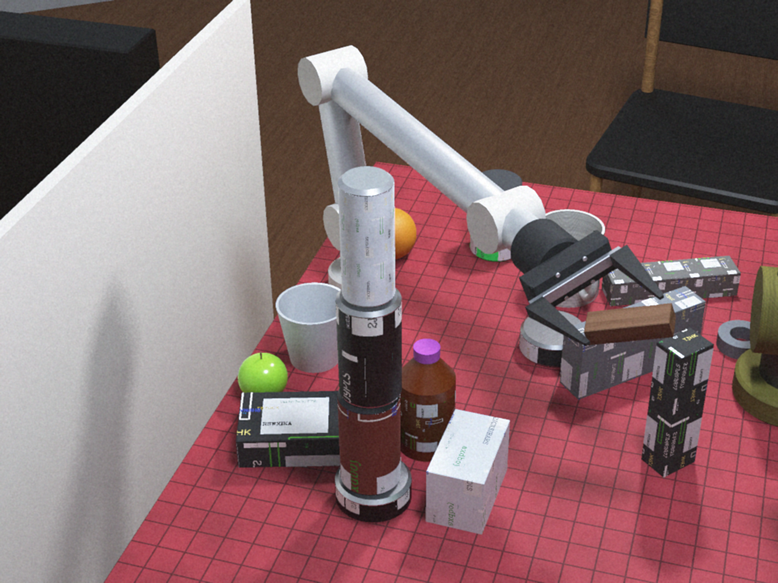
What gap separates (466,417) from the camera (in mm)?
1450

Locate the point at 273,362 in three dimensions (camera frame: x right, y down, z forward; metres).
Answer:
(-0.141, 0.086, 1.572)

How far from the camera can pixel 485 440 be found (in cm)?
141.7

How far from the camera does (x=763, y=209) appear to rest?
260.4 cm

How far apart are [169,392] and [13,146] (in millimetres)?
1065

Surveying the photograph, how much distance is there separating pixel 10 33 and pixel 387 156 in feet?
4.367

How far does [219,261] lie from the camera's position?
81.47 inches

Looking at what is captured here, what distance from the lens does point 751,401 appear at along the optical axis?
1550 millimetres

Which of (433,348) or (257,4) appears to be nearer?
(433,348)

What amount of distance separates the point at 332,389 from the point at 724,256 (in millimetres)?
585

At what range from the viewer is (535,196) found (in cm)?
148.0

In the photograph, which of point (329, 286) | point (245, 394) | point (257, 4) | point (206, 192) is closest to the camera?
point (245, 394)

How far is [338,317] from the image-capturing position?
50.77 inches

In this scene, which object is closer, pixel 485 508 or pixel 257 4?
pixel 485 508

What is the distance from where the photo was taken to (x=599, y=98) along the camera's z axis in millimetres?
4021

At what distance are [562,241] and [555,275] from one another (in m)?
0.044

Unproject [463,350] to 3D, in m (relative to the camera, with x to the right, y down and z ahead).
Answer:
(0.097, 0.076, 1.677)
